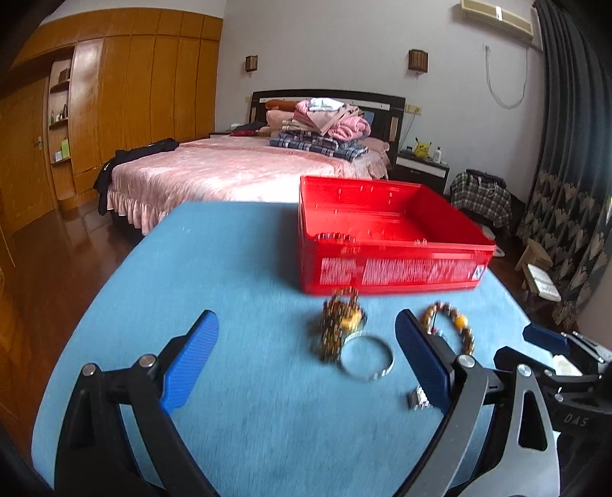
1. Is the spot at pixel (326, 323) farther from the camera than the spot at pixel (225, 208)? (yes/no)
no
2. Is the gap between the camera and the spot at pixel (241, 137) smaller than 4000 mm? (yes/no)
yes
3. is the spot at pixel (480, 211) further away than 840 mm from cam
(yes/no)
yes
